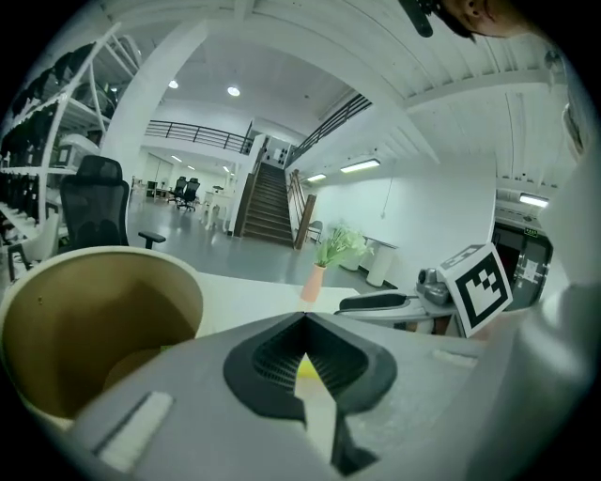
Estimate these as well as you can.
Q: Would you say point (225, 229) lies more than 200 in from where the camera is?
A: no
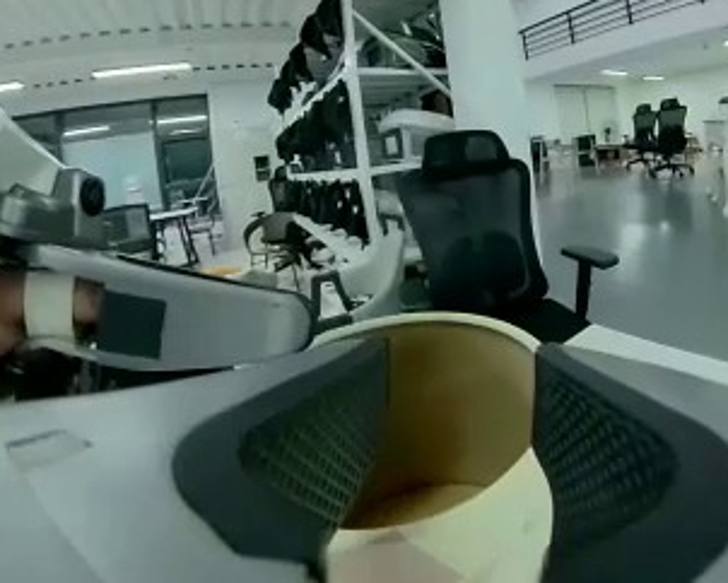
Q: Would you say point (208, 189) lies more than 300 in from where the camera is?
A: no
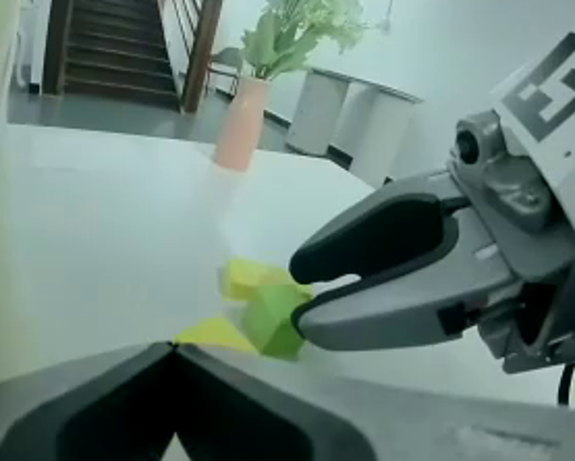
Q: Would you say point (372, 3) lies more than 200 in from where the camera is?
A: no
